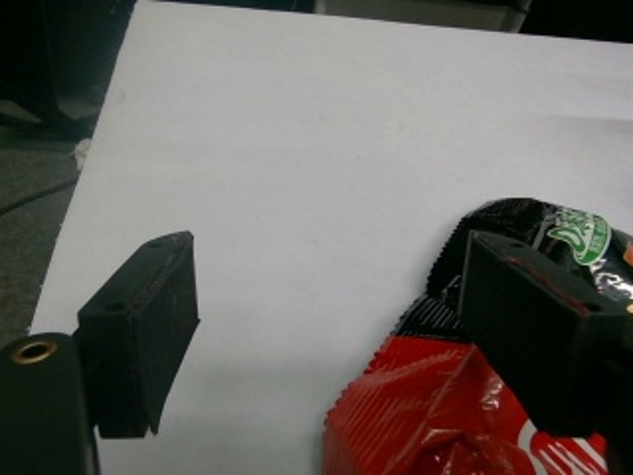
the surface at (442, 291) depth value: 14.7 centimeters
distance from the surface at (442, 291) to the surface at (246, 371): 7.0 centimeters
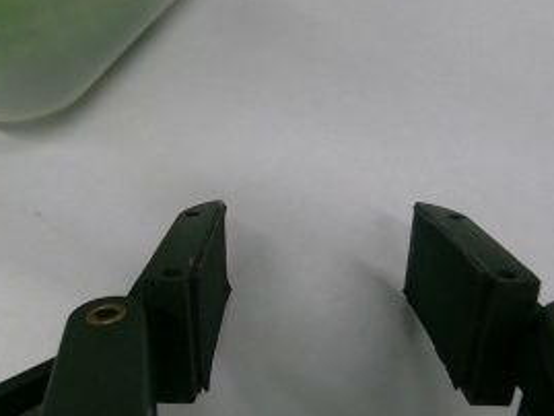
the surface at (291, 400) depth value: 9.6 centimeters
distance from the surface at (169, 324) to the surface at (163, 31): 12.1 centimeters
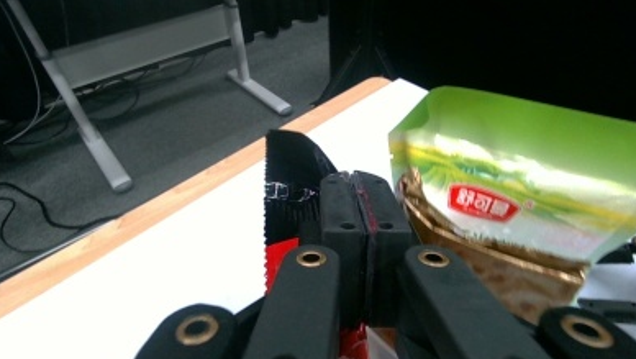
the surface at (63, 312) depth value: 31.2 centimeters
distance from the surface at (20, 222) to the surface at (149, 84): 92.2 centimeters
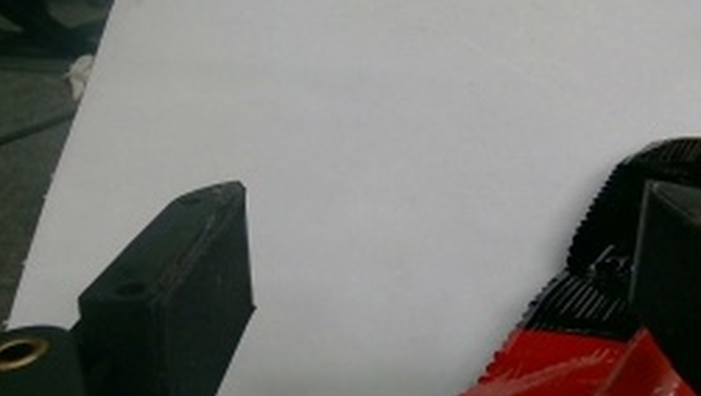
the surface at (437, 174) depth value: 18.5 centimeters
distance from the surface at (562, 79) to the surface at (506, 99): 3.0 centimeters
